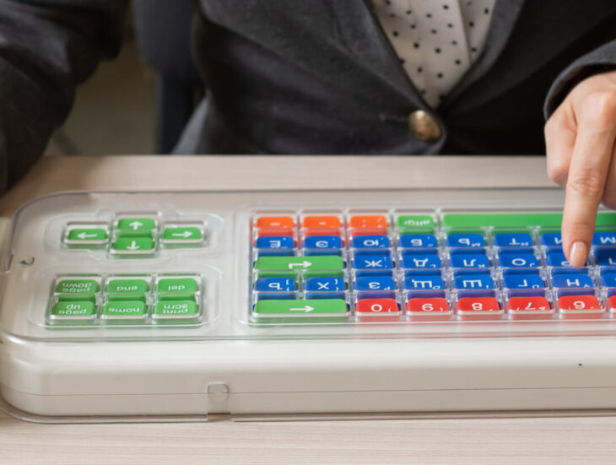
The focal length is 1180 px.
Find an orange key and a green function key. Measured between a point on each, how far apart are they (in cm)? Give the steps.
Orange key: at (321, 222), depth: about 61.8 cm
Green function key: at (301, 309), depth: about 56.4 cm
Offset in the image plane: about 4.3 cm
Depth offset = 61.8 - 56.4 = 5.4 cm
Straight-line distance = sqrt(offset in the image plane^2 + depth offset^2) = sqrt(4.3^2 + 5.4^2) = 6.9 cm
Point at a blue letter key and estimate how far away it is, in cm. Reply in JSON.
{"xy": [375, 283], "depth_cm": 57.6}
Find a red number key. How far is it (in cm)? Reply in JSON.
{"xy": [478, 308], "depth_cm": 56.7}
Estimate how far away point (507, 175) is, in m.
0.68
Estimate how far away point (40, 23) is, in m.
0.69
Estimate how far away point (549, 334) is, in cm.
56.0
